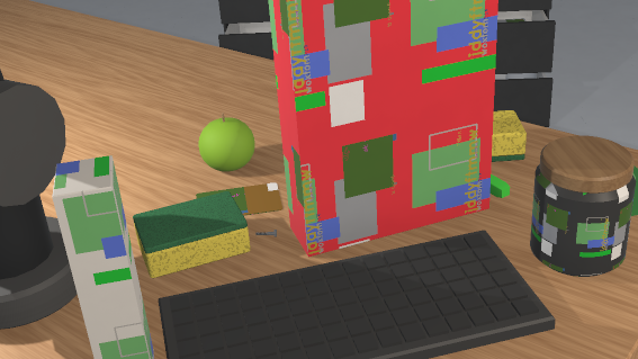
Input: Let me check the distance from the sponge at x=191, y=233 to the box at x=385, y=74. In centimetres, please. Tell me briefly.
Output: Looks like 22.5 cm.
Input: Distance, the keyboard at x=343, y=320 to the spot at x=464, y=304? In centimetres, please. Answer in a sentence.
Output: The distance is about 9.8 cm.
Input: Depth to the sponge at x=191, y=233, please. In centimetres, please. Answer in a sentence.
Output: The camera is 76.1 cm from the sponge at x=191, y=233.
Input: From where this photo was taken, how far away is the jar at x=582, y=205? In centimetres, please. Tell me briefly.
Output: Roughly 68.5 cm.
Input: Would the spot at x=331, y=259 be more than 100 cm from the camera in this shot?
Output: No.
